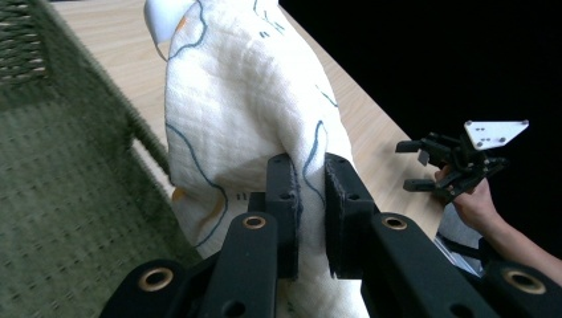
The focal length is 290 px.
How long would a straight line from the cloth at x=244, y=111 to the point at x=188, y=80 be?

0.025 metres

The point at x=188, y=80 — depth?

0.113 metres

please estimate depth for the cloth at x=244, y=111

0.111 metres

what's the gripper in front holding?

it's holding a white cloth with blue wavy lines on it.

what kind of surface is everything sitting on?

it looks like a light wood-coloured tabletop.

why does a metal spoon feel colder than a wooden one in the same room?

metal conducts heat away from your hand faster than wood does.

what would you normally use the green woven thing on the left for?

storing or carrying things

